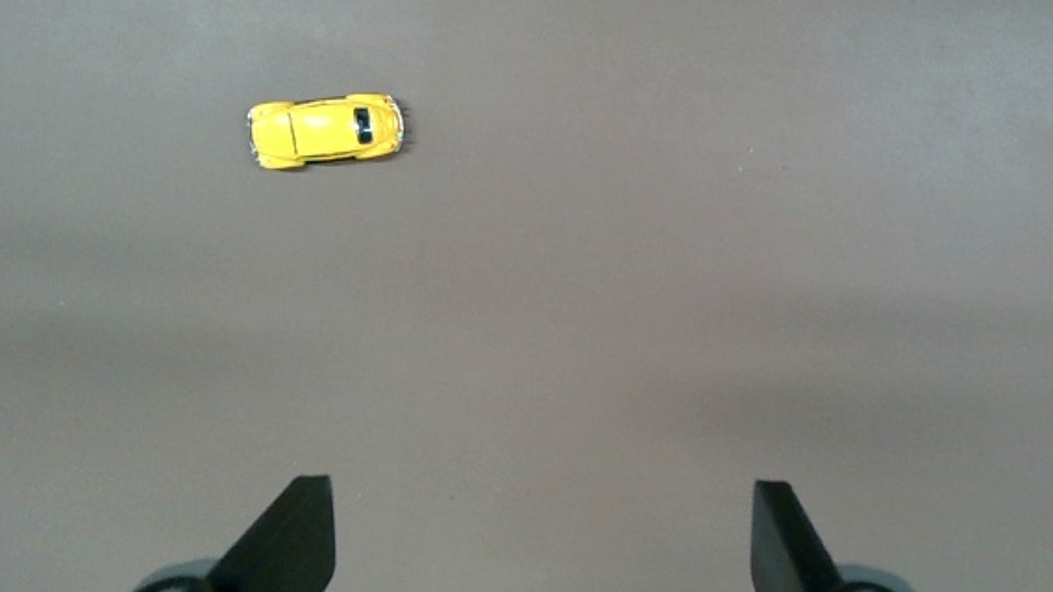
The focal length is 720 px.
(1) depth from camera for the car
No need to be exact.
Solution: Roughly 49 cm from the viewpoint.
(2) Before I go further, how long is the car? No need to be exact.
Solution: Probably 11 cm.
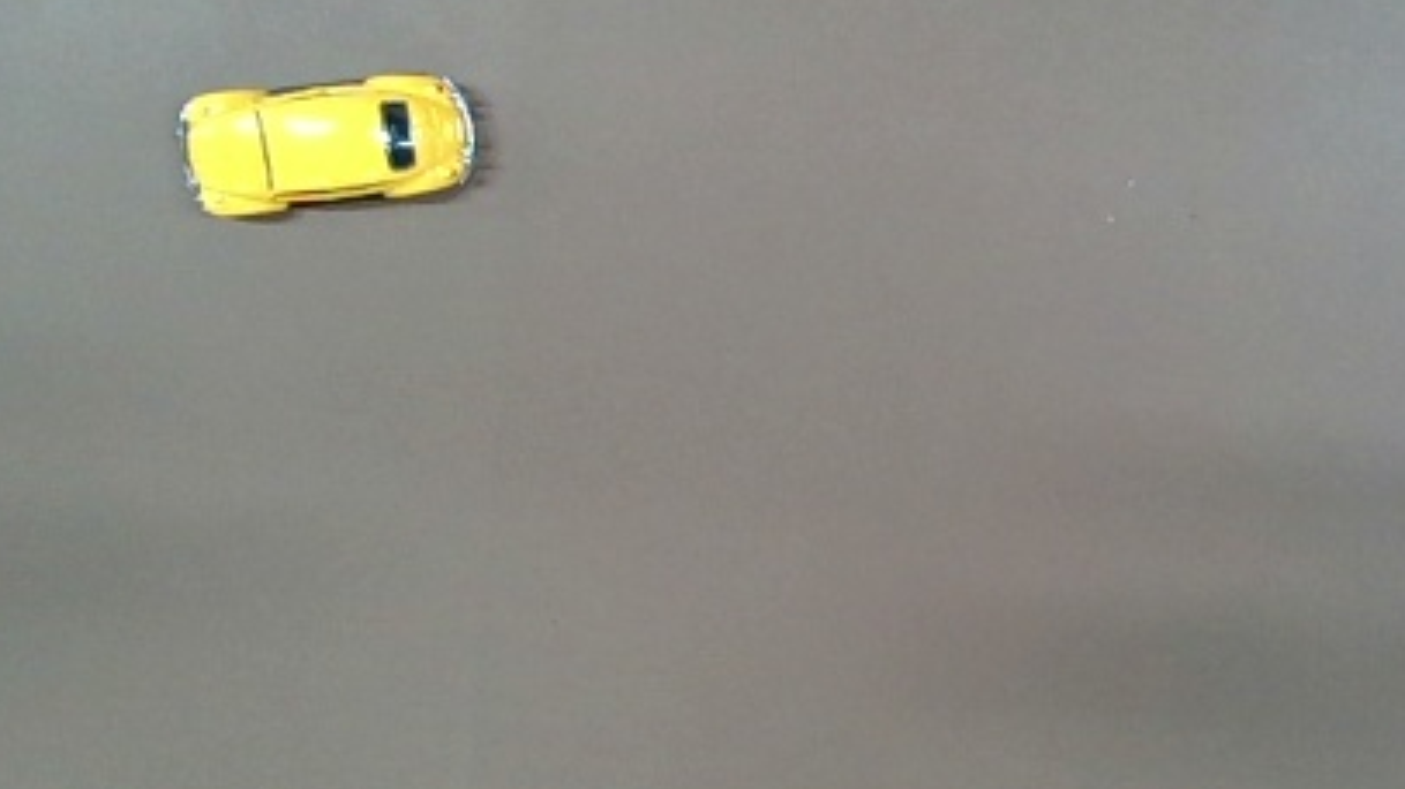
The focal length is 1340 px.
(3) depth from camera for the car
No need to be exact.
Solution: Roughly 49 cm from the viewpoint.
